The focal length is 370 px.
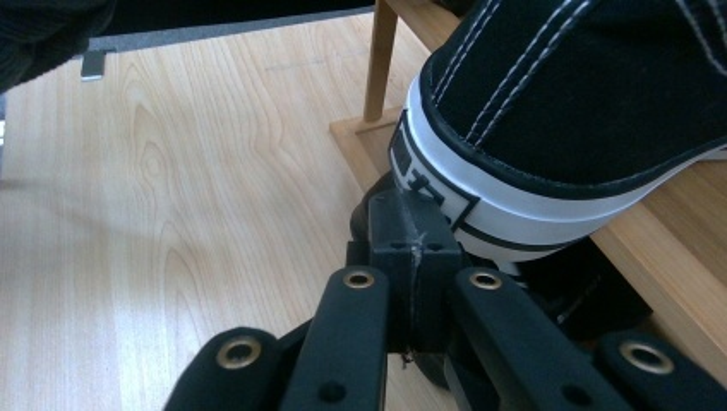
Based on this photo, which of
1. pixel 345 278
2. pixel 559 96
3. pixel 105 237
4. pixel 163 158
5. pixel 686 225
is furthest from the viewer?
pixel 163 158

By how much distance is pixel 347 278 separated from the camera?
76 millimetres

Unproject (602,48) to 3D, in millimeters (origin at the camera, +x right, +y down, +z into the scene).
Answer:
(60, -39, 93)

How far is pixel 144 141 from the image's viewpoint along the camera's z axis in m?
0.365

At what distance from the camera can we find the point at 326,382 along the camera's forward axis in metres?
0.051

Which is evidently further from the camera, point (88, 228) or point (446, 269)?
point (88, 228)

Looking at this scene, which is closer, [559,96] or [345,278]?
[345,278]

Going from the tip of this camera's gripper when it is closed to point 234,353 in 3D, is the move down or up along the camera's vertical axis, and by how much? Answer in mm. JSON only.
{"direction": "down", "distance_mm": 17}

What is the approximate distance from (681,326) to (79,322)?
1.134 feet

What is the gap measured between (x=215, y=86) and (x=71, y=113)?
14.3 cm

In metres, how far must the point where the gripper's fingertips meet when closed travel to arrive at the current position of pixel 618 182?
0.070

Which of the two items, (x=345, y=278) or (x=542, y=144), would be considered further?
(x=542, y=144)

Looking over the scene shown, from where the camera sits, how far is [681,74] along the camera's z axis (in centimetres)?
9.2

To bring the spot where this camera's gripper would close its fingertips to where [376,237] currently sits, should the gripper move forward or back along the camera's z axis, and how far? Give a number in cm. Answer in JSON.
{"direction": "back", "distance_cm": 2.3}

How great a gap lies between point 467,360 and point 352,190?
28.6 cm

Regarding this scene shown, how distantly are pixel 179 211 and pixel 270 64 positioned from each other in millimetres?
218

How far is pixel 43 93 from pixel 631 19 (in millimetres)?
503

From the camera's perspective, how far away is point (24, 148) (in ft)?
1.140

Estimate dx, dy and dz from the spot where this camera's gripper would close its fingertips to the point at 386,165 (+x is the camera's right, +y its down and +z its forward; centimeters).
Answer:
(1.5, -4.6, 25.8)

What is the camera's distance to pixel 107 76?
0.409m

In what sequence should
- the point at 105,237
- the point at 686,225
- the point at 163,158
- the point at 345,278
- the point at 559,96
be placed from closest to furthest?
the point at 345,278, the point at 559,96, the point at 686,225, the point at 105,237, the point at 163,158

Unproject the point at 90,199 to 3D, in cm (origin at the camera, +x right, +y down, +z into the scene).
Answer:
(-24.0, -0.5, 32.5)

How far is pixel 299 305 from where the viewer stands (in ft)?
0.957

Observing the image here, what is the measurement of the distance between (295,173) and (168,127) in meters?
0.142

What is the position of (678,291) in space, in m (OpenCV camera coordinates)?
(0.099, 0.027, 0.116)

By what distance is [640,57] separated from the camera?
3.62 inches

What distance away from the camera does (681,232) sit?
0.434ft
